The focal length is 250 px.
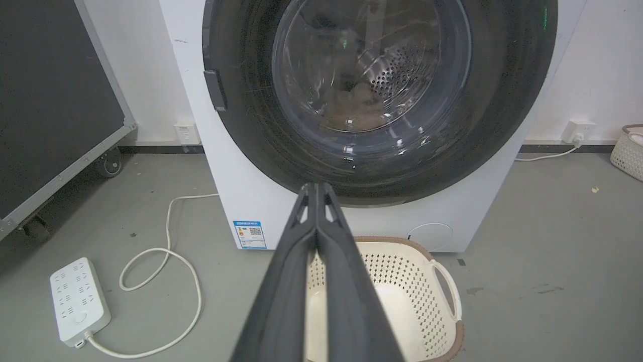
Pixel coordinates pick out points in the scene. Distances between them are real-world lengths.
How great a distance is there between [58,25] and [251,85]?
0.869 meters

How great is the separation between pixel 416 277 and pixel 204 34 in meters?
0.599

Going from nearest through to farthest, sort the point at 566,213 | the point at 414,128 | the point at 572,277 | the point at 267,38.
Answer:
1. the point at 267,38
2. the point at 414,128
3. the point at 572,277
4. the point at 566,213

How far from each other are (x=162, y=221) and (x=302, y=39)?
0.756m

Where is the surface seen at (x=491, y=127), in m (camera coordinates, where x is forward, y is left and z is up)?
(0.377, -0.269, 0.075)

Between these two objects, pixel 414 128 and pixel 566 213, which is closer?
pixel 414 128

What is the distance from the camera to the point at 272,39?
14.55 inches

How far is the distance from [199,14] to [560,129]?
4.467ft

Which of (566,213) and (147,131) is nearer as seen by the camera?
(566,213)

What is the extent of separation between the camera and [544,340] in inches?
19.36

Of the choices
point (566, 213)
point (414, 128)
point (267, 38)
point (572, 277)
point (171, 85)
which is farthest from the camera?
point (171, 85)

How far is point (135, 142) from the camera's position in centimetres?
114.3

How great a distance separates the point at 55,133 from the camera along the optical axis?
74.0 centimetres

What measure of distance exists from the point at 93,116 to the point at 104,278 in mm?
604

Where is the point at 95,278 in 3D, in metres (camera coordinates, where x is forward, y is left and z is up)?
(0.630, 0.601, -0.275)

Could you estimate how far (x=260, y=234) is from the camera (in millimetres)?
626

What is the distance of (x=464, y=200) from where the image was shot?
21.00 inches

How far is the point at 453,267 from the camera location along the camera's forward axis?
646 mm

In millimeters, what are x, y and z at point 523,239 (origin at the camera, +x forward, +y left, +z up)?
(705, -603, -187)

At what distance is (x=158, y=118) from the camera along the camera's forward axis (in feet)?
3.507

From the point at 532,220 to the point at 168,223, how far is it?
1.181 metres

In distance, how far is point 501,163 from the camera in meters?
0.472

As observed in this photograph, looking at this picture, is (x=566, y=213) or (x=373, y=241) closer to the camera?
(x=373, y=241)
